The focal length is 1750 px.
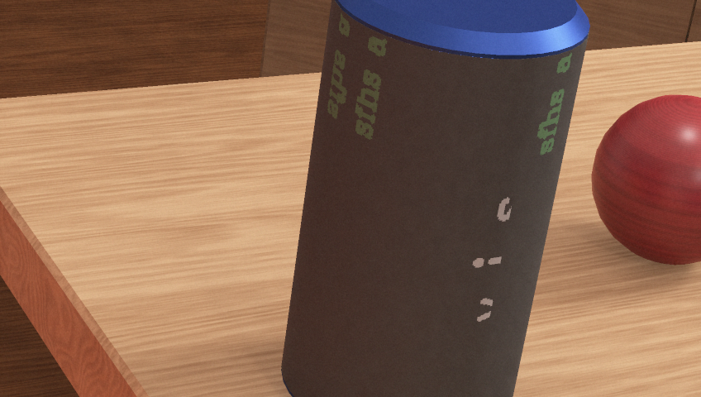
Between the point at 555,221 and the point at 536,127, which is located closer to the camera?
the point at 536,127

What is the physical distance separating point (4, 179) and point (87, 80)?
2.243 meters

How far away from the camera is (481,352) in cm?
46.0

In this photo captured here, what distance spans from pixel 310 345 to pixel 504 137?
83mm

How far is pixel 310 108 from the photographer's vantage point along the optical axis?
2.191 ft

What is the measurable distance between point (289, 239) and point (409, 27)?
16.5 centimetres

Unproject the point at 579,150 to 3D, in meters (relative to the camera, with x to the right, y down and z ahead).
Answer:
(0.087, -0.018, 0.667)

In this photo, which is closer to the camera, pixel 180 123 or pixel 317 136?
pixel 317 136

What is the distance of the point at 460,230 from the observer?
0.438 meters

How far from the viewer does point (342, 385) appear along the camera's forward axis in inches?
18.27

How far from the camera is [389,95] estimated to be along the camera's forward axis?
1.399 feet

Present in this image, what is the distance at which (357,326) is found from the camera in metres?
0.455

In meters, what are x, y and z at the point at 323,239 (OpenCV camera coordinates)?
(-0.007, 0.011, 0.455)

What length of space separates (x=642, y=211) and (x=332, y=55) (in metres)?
0.163

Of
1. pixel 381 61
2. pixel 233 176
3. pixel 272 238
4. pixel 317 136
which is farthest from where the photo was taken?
pixel 233 176

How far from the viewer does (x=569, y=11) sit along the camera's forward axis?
0.439 m

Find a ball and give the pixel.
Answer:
[653, 179]

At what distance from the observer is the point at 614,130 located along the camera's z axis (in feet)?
1.897
